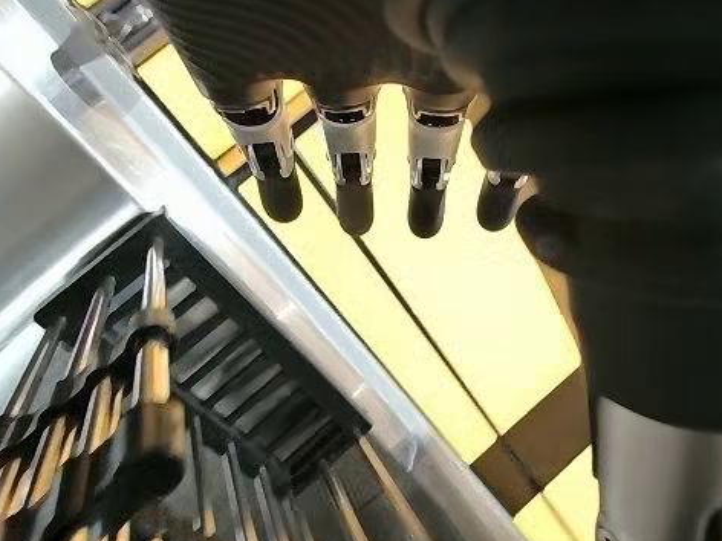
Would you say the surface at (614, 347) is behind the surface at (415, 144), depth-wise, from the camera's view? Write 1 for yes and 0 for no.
0

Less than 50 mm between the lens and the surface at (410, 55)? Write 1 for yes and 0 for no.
0

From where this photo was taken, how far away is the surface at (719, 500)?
The camera sees the surface at (719, 500) at a depth of 72 mm.

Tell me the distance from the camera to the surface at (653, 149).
The surface at (653, 149) sits 52 mm from the camera.

